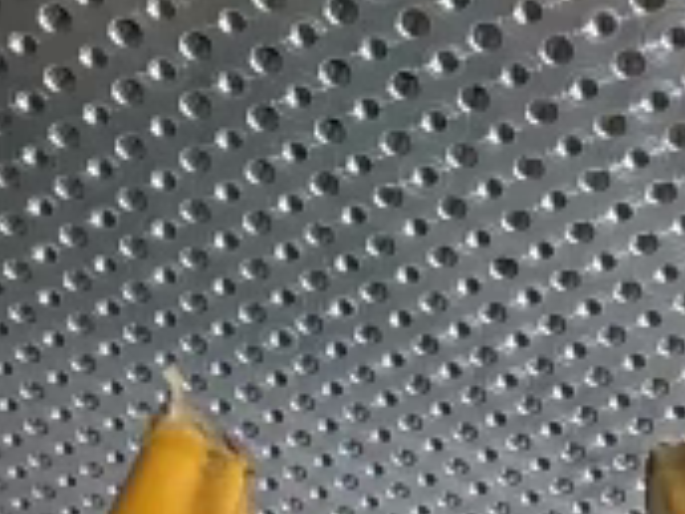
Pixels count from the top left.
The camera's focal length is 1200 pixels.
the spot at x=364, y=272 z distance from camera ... 39 centimetres
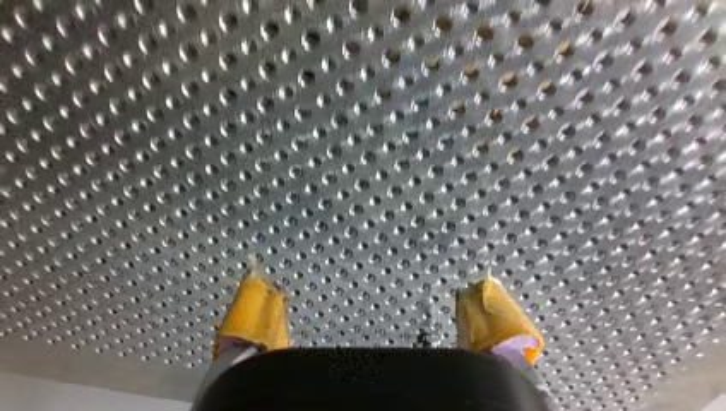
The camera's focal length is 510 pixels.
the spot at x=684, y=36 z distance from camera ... 24 centimetres
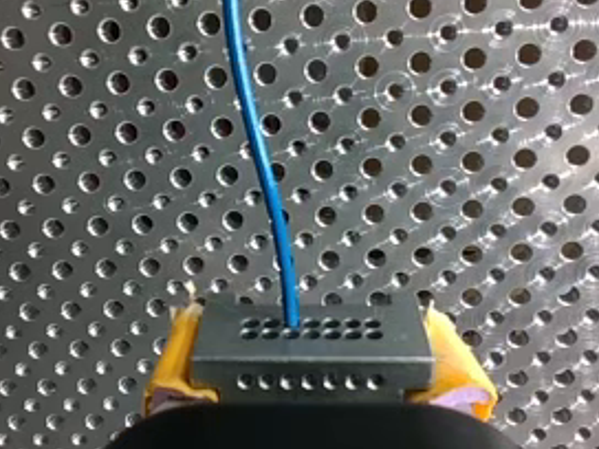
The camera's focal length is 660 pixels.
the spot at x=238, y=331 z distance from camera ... 11 centimetres
